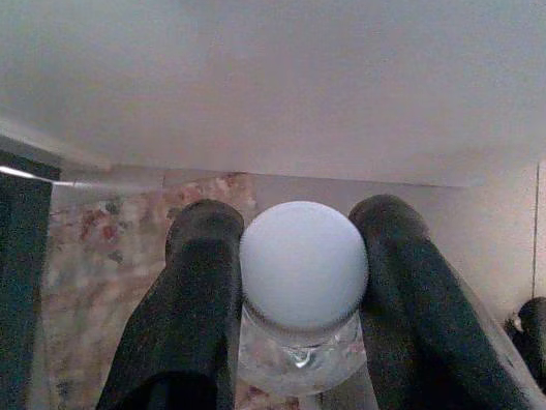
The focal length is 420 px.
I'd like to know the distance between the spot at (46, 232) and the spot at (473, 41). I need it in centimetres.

Approx. 66.7cm

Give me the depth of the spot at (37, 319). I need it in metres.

Approx. 0.654m

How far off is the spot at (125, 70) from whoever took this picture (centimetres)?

Approx. 24.4cm

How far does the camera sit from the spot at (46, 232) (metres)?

Approx. 0.661m

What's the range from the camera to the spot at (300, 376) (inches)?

Approx. 4.3in

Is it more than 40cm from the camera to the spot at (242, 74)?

No

